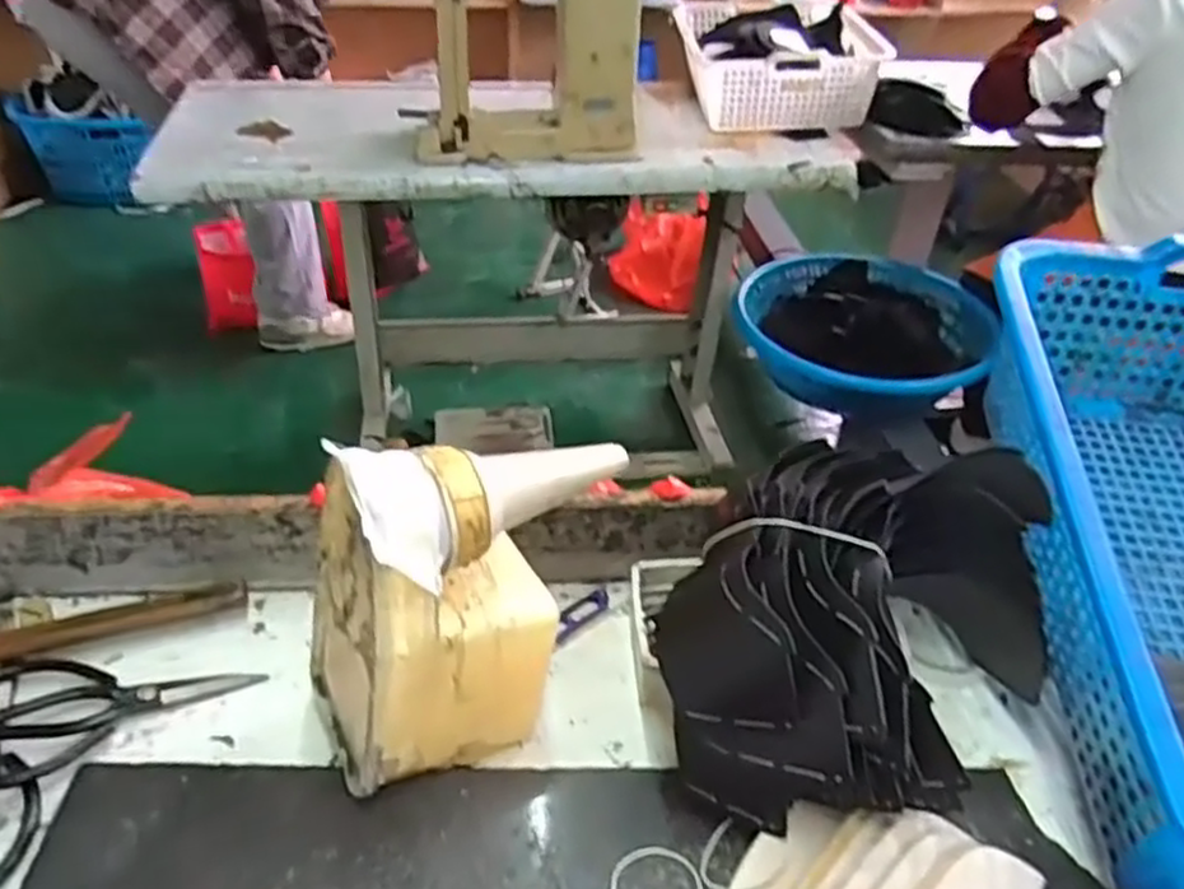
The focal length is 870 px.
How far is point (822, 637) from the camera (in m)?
0.488
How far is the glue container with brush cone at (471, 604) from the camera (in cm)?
54.6
